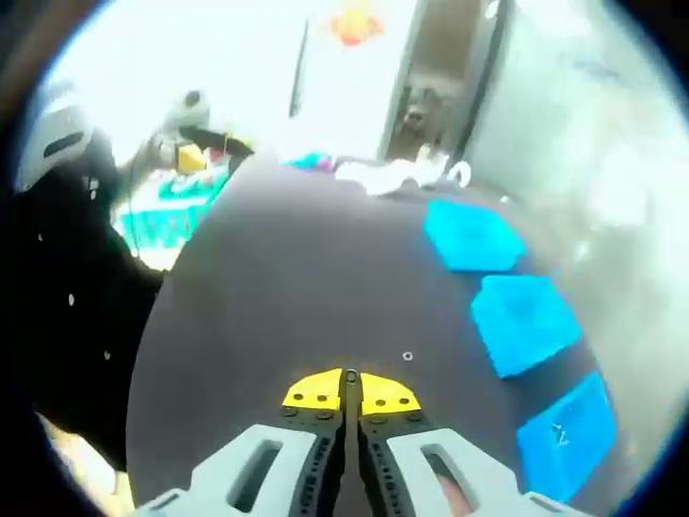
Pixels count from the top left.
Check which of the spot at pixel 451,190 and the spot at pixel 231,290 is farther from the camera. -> The spot at pixel 451,190.
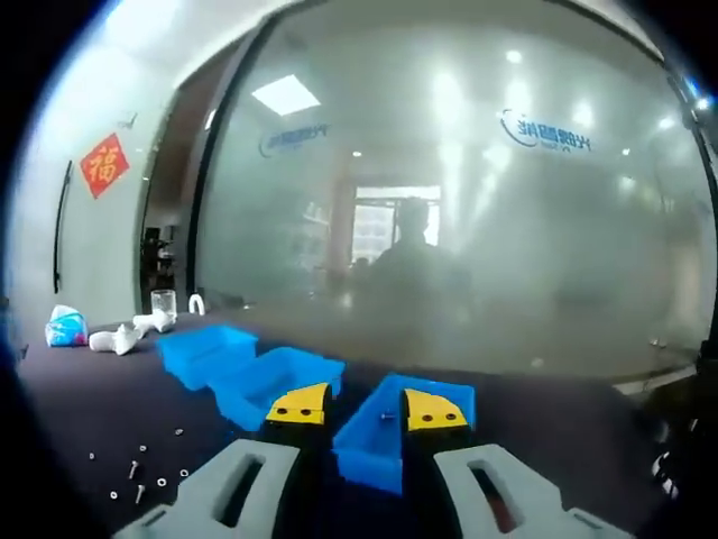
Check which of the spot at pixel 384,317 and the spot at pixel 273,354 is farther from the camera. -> The spot at pixel 384,317.
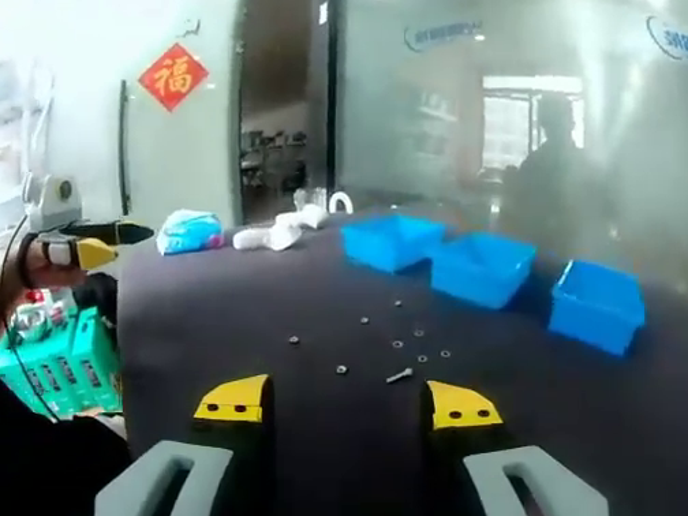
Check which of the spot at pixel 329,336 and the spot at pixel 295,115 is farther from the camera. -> The spot at pixel 295,115.
